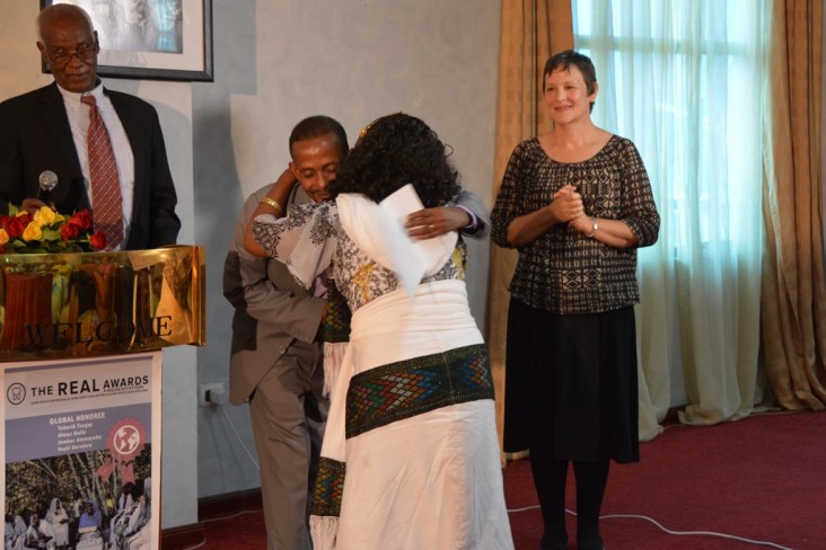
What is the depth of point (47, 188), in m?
2.186
